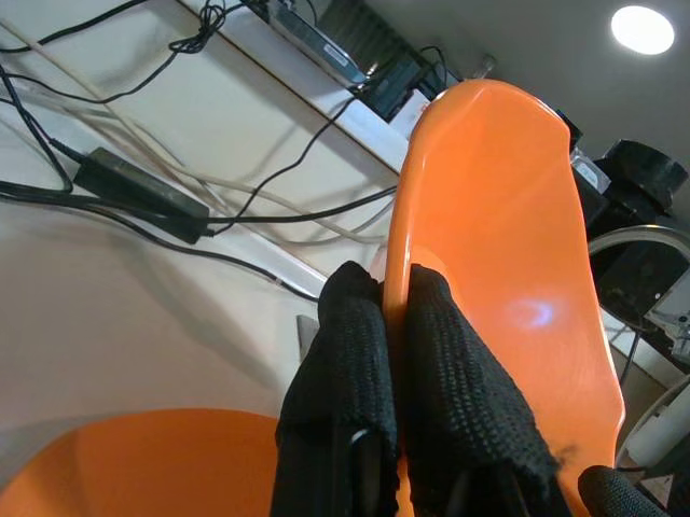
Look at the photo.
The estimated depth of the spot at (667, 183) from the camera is 71.5 cm.
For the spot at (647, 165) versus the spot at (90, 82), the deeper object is the spot at (647, 165).
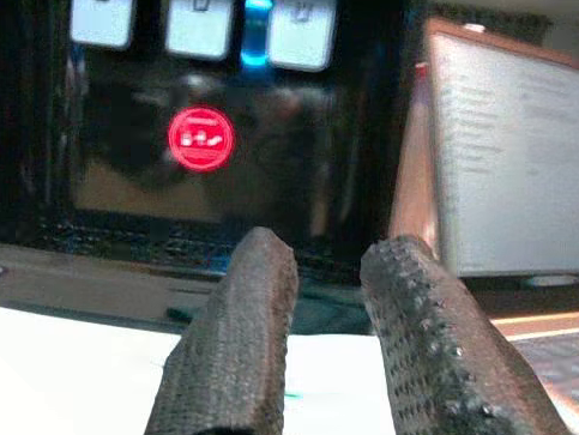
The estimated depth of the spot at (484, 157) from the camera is 33.3 cm.
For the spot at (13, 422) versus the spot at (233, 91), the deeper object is the spot at (233, 91).
